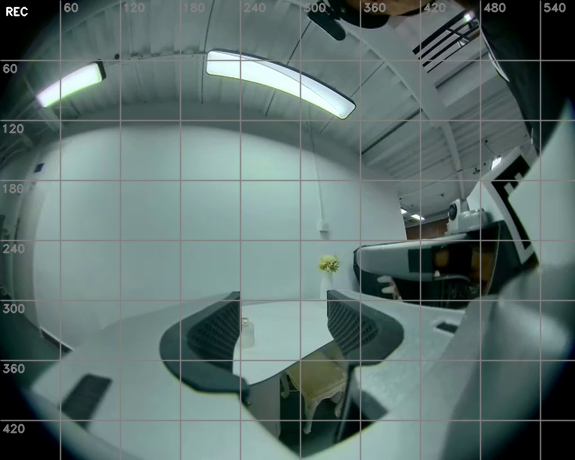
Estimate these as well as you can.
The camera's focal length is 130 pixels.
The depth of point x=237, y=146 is 1015 millimeters.
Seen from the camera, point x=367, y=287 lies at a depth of 1035 millimeters.
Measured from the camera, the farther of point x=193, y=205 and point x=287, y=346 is point x=193, y=205.
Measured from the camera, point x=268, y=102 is 1191 millimeters away.
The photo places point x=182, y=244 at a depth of 739 millimeters.
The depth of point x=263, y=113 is 1207 millimeters.
